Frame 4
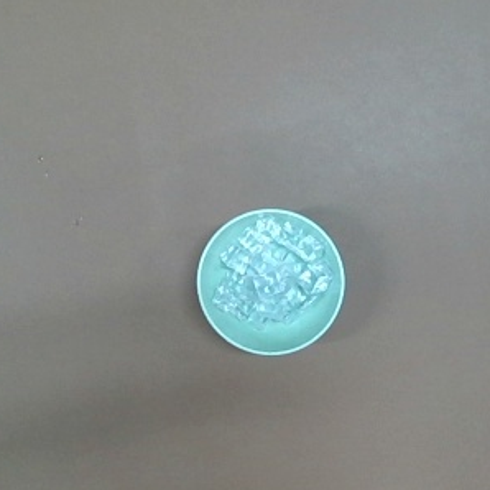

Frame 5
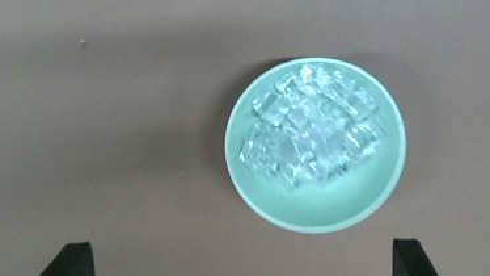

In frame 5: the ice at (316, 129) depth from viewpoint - 39.7 cm.
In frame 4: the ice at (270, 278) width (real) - 10.6 cm.
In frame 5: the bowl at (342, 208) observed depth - 39.5 cm.
